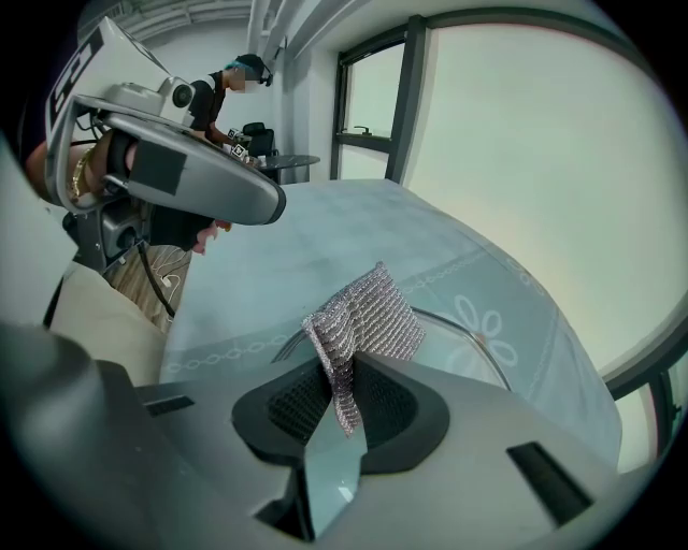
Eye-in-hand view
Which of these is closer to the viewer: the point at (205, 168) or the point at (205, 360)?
point at (205, 168)
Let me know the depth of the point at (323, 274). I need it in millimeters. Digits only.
251
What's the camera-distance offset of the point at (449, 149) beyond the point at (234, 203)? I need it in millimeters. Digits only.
588
